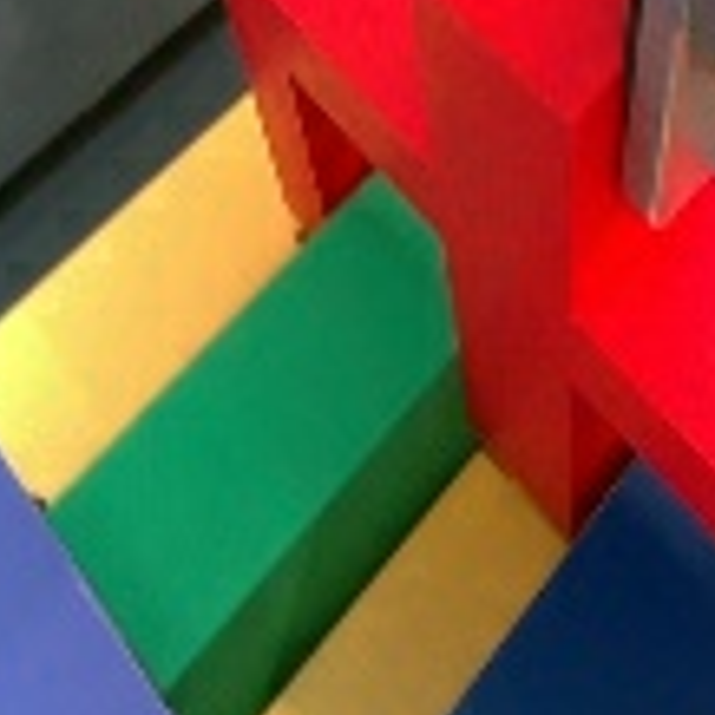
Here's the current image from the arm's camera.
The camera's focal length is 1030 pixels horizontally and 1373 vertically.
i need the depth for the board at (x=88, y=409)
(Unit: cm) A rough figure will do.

24cm

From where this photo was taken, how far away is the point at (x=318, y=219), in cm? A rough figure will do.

23cm

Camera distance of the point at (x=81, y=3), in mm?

338mm

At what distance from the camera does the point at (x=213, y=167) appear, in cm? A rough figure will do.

26cm

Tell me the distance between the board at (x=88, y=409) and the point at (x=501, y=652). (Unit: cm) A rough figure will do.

11cm

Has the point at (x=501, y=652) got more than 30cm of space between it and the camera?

No

